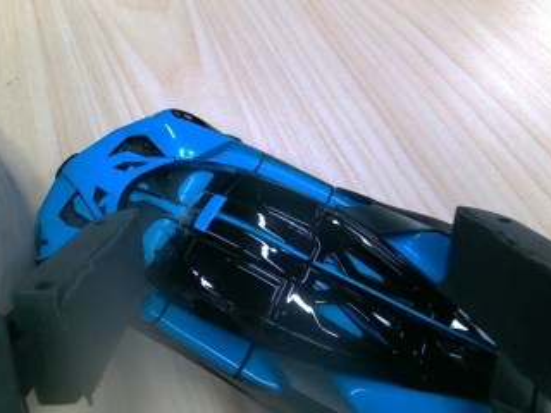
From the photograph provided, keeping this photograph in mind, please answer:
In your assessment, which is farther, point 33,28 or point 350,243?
point 33,28

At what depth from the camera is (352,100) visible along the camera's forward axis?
165mm

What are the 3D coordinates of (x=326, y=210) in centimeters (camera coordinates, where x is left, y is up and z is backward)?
(-1.3, -0.1, -10.0)

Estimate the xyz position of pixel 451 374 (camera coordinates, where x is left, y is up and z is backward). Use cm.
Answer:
(-3.8, -3.7, -8.2)

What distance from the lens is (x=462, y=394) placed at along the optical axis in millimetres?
79

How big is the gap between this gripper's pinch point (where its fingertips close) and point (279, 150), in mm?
49

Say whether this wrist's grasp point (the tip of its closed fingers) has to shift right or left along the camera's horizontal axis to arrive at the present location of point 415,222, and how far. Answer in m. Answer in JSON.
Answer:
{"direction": "right", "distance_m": 0.033}

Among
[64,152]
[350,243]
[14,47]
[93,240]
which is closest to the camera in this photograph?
[93,240]

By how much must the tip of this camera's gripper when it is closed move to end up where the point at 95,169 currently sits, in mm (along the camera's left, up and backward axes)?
(62, 18, -5)

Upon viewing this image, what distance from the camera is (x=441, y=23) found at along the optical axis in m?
0.190

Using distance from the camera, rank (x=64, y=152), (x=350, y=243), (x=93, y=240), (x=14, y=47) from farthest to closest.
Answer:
(x=14, y=47), (x=64, y=152), (x=350, y=243), (x=93, y=240)

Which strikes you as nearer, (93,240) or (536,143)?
(93,240)

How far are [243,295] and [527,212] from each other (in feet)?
0.376

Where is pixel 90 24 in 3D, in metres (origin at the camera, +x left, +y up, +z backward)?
(0.095, 0.093, -0.187)

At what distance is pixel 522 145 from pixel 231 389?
145 mm

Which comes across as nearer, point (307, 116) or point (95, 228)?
point (95, 228)

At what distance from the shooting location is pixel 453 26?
189 mm

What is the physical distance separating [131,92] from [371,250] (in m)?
0.129

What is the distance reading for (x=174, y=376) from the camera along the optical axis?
111mm

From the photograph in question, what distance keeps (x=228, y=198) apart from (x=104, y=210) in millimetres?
34

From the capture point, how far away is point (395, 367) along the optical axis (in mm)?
86

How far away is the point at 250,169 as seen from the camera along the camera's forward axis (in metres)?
0.112

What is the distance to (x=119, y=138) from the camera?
12.3 centimetres

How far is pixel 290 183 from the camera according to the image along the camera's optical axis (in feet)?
0.359

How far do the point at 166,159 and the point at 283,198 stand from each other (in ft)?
0.136

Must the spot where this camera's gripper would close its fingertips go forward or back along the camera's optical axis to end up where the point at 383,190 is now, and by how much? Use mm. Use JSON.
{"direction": "forward", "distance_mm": 31}

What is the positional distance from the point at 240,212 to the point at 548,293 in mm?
63
